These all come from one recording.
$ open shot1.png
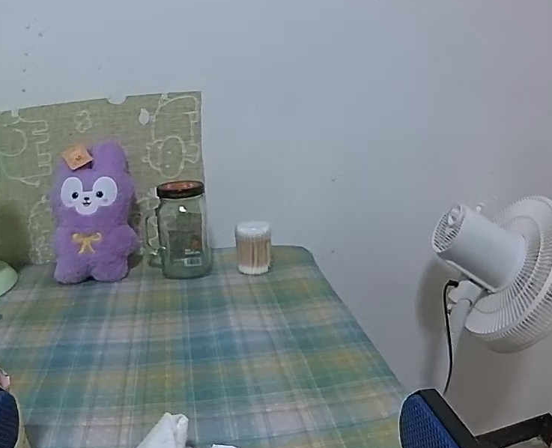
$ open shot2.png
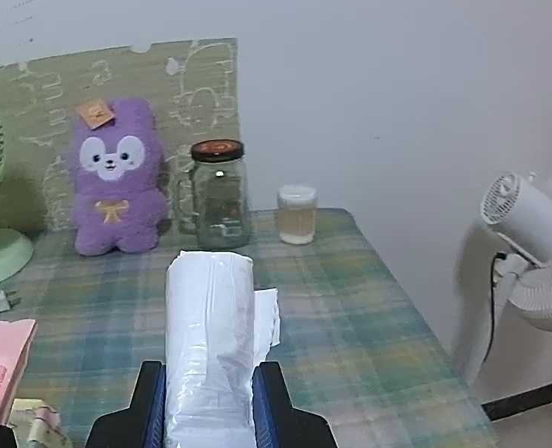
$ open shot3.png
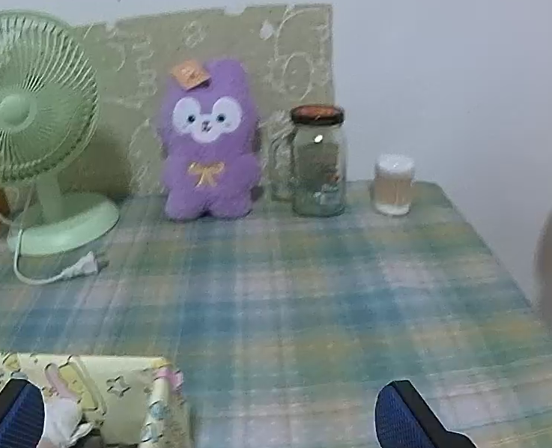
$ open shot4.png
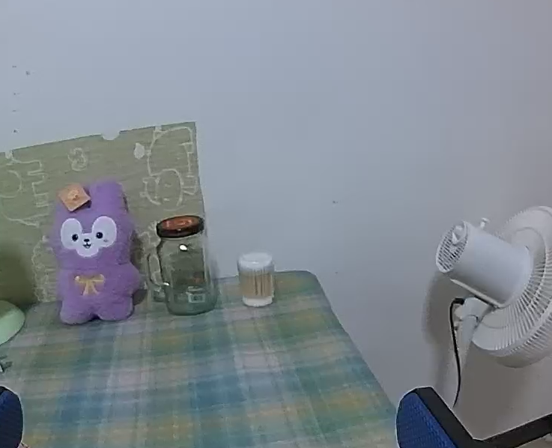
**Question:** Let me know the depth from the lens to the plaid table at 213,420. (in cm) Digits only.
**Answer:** 46.0

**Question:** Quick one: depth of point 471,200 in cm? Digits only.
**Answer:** 87.7

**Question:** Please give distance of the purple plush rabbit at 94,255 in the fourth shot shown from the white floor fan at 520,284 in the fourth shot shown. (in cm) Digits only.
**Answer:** 69.3

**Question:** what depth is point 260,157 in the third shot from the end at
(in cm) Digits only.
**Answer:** 72.2

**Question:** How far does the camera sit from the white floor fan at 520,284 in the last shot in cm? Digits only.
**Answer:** 70.2

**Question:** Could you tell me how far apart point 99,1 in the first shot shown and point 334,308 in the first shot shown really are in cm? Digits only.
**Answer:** 60.3

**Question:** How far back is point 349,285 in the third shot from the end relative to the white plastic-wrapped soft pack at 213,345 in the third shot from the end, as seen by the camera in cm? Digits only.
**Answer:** 44.1

